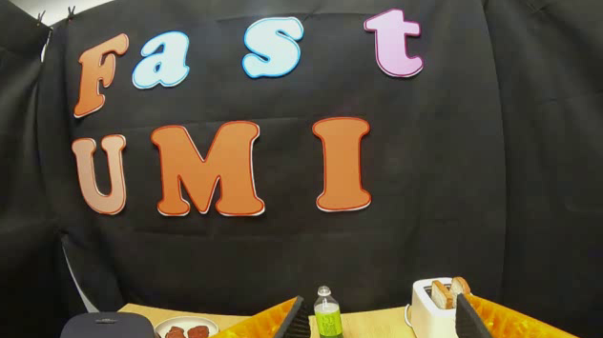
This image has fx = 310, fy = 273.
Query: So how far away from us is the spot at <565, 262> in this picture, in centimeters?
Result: 58.8cm
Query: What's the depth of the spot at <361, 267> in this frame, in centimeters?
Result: 91.1cm
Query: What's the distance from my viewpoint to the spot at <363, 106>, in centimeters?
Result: 90.9cm
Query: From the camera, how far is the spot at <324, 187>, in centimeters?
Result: 91.3cm
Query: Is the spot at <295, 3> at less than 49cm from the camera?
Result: no
